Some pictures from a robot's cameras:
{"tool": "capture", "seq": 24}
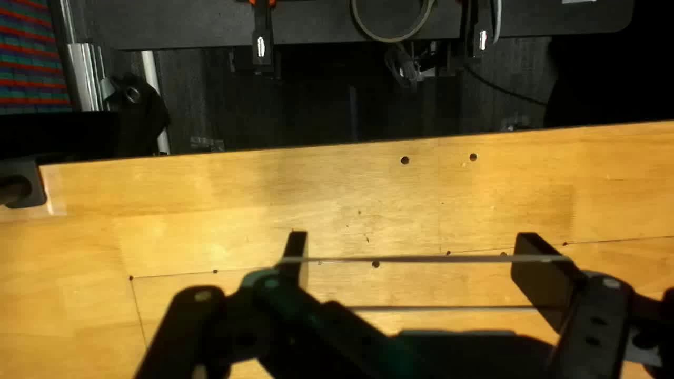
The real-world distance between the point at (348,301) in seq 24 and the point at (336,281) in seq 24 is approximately 1.3 inches.
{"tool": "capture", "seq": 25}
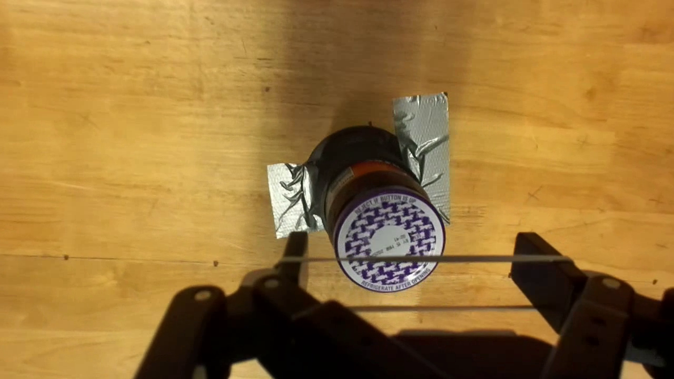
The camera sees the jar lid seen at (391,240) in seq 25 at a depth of 8.8 inches.
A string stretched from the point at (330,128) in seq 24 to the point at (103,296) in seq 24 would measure 31.8 inches.
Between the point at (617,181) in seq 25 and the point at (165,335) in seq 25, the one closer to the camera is the point at (165,335) in seq 25.
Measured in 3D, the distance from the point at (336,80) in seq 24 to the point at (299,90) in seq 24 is 4.5 inches.
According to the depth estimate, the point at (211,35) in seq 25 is 12.2 inches from the camera.
